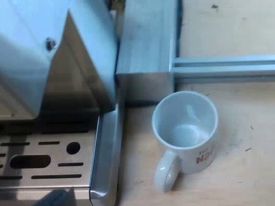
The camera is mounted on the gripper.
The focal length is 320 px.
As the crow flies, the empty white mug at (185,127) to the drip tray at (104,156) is 122 millimeters.
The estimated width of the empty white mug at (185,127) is 72 millimeters.
